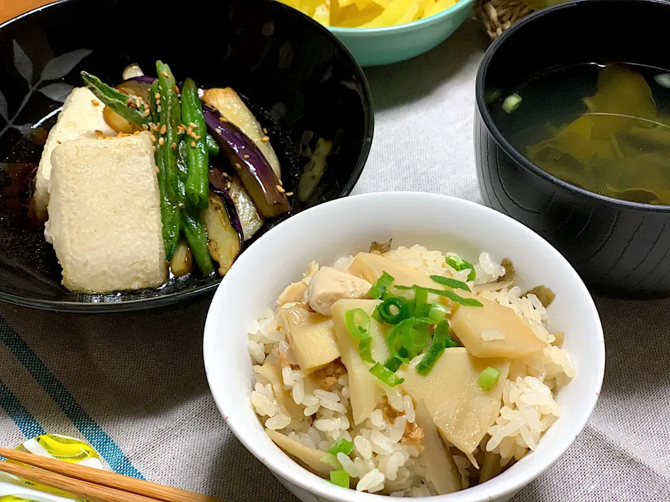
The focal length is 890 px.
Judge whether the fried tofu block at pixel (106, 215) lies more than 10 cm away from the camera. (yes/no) Yes
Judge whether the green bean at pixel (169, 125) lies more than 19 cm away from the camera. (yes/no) Yes
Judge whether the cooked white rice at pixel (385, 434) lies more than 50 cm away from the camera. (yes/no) No
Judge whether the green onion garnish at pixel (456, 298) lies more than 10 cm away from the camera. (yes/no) Yes
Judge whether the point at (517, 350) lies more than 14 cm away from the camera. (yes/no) Yes
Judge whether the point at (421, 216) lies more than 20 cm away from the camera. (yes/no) Yes
